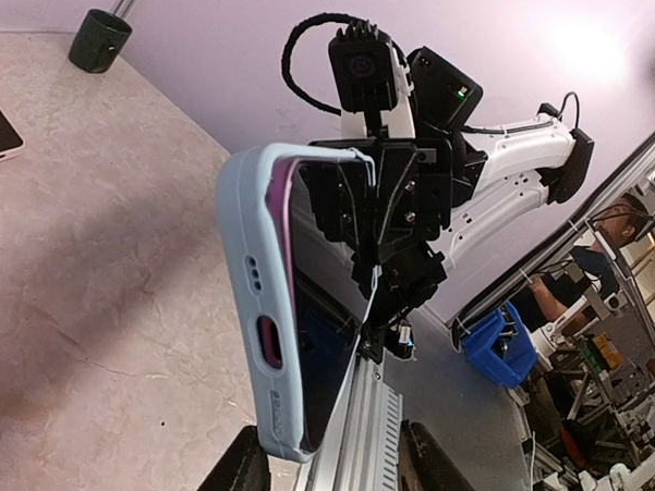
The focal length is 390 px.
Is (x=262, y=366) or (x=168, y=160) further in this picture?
(x=168, y=160)

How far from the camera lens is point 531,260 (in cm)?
72.0

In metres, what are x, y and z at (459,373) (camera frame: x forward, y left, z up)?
(0.686, -0.255, -0.248)

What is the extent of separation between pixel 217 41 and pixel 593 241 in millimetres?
859

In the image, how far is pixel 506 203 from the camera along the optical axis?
48.6 centimetres

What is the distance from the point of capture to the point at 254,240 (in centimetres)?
6.6

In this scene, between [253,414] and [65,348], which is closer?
[65,348]

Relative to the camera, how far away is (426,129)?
29.2 centimetres

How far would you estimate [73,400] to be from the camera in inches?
8.26

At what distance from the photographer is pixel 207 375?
0.315m

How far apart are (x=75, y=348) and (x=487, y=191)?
50.4 cm

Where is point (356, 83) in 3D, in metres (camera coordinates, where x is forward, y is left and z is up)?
(0.210, -0.017, 0.094)

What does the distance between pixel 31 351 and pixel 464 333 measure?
0.785 meters

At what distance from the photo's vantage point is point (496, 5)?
560 mm

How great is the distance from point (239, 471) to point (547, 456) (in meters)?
0.870

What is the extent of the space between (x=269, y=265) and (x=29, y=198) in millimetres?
353

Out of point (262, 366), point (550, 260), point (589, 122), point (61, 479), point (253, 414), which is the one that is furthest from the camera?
point (550, 260)

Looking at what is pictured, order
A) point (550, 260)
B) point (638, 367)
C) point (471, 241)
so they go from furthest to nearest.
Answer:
point (638, 367) > point (550, 260) > point (471, 241)

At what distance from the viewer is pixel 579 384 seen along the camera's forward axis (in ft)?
10.342

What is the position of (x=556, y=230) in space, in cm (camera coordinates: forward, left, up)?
(70.0, -47.3, 3.3)

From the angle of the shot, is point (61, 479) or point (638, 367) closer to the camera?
point (61, 479)

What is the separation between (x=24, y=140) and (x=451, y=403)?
2.320 ft

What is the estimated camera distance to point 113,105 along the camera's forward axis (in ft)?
1.632
